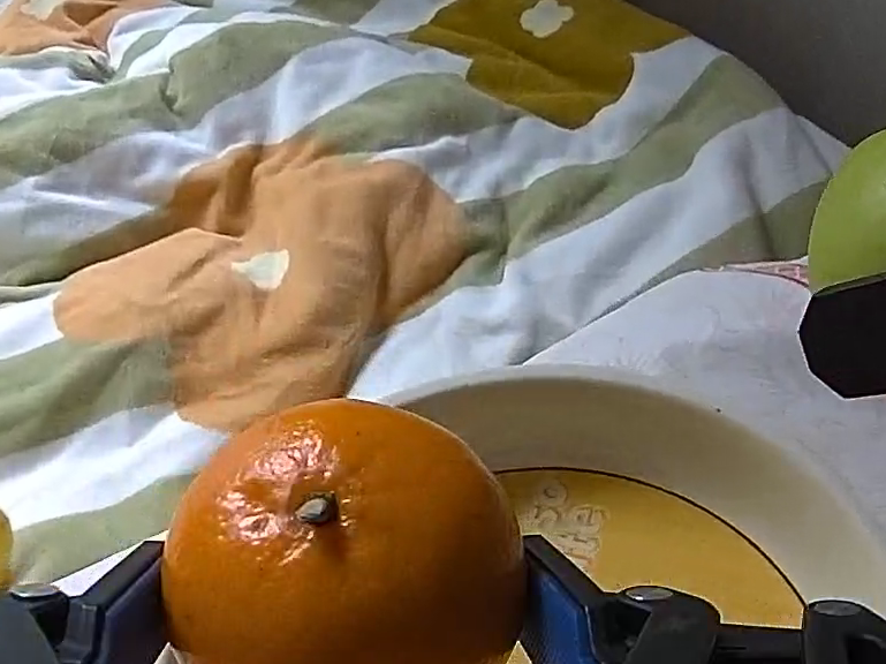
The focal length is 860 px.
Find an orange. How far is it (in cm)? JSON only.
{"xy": [343, 578], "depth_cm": 11.5}
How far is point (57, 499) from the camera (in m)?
0.49
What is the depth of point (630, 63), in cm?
65.9
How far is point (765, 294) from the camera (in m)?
0.31
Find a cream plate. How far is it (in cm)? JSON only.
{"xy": [762, 474], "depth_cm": 22.1}
